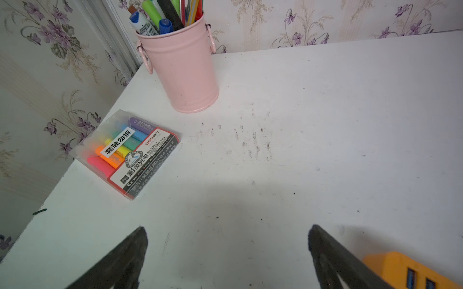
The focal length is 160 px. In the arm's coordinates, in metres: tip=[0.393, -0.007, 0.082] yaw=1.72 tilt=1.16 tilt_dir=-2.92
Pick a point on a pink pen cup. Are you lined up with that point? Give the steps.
Pink pen cup: at (182, 67)
Where the gripper would land if lowered straight down: (243, 253)
Error right in the image ≈ -0.068 m
Error up in the image ≈ 0.205 m
Image right, in the arm's axes = (cos(yaw), sin(yaw)) = (cos(1.72), sin(1.72)) = (-0.149, 0.989)
Image up, in the arm's axes = (-sin(yaw), cos(yaw)) = (-0.989, -0.149)
Move = error right × image right + error up × image up = -0.068 × (-0.149, 0.989) + 0.205 × (-0.989, -0.149) = (-0.193, -0.098) m
Target = tip + move = (0.393, -0.007) + (-0.193, -0.098) = (0.200, -0.105) m
Length of the move = √((-0.193)² + (-0.098)²) = 0.216 m
Lined up (within 0.02 m)? 0.216 ≥ 0.02, so no
